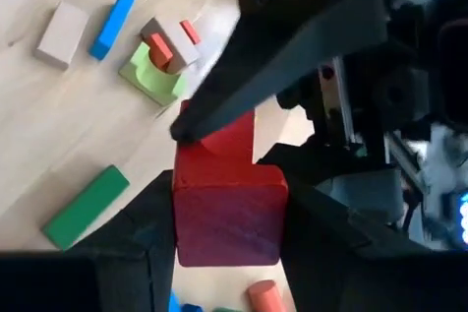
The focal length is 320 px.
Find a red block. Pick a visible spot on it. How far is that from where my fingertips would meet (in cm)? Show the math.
Where the fingertips would meet: pixel (218, 188), depth ~ 10.9 cm
Red block: pixel (231, 192), depth ~ 8.3 cm
Forward = object depth - fingertip depth = 8.3 - 10.9 = -2.6 cm
Right of the fingertips ~ 0.1 cm
Down from the fingertips ~ -0.4 cm
Straight-line distance = sqrt(forward**2 + right**2 + down**2) = sqrt((-2.6)**2 + 0.1**2 + (-0.4)**2) = 2.6 cm
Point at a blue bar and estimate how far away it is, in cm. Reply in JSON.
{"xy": [120, 12], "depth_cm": 31.6}
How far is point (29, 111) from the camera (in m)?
0.264
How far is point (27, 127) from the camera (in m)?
0.260
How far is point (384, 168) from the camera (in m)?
0.127
